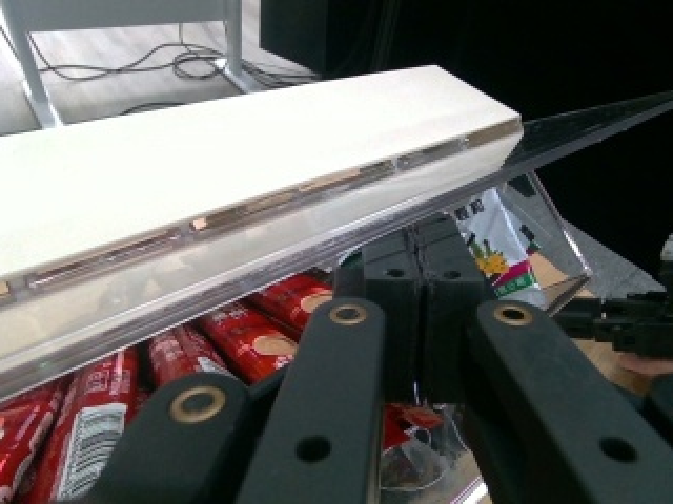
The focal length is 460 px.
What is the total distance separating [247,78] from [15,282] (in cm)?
213.0

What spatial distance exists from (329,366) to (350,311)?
0.053 ft

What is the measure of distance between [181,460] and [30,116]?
78.89 inches

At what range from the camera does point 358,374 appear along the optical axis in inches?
2.43

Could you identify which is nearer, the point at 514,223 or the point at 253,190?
the point at 253,190

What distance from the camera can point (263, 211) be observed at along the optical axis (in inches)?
6.39

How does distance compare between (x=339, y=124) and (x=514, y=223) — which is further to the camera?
(x=514, y=223)

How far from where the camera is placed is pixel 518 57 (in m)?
1.231

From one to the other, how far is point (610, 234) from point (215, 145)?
1.480m

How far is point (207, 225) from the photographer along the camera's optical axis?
152 millimetres

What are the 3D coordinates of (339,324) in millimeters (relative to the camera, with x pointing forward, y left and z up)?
(74, -1, -12)

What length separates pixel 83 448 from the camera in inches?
4.37

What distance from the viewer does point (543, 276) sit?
22.7 cm

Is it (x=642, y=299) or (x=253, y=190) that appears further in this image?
(x=642, y=299)

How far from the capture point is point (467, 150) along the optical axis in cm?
21.7

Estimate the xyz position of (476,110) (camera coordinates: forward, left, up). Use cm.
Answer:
(22.9, -7.2, 7.3)

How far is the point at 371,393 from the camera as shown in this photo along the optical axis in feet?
0.190

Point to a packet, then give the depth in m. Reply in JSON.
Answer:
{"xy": [497, 253], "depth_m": 0.222}
